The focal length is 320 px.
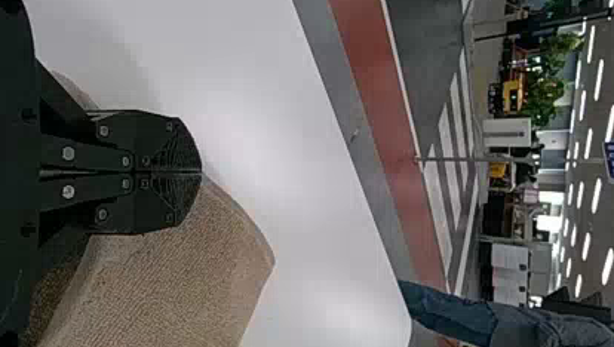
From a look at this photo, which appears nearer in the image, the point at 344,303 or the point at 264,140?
the point at 264,140

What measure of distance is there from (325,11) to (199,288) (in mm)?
2002

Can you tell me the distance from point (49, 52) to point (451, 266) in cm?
591.8

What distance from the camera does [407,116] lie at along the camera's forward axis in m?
3.267

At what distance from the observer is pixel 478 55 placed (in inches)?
270.06

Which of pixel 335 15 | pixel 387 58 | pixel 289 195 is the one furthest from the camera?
pixel 387 58

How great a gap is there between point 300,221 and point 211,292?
15.8 cm

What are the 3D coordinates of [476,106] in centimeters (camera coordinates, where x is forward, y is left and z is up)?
(687.6, -366.9, 146.0)

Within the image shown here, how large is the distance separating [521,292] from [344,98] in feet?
26.929

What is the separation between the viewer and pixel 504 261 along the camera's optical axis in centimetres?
781.5

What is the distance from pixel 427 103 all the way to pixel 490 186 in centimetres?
575.7

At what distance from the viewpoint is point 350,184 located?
48.4 cm

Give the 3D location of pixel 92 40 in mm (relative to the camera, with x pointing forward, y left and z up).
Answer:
(197, 133, 82)

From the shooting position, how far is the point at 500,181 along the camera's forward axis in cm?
828.6

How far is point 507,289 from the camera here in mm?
7858

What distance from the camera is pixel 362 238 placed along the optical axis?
0.522 meters

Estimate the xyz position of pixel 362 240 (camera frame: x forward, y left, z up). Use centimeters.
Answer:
(52.2, -9.0, -11.0)

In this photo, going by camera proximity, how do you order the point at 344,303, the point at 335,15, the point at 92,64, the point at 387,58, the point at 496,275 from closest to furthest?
the point at 92,64 → the point at 344,303 → the point at 335,15 → the point at 387,58 → the point at 496,275

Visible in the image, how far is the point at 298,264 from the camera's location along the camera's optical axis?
0.386m

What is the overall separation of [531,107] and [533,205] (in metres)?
2.684

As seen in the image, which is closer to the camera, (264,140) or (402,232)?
(264,140)

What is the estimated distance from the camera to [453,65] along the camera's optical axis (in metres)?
5.111

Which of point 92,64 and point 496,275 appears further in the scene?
point 496,275
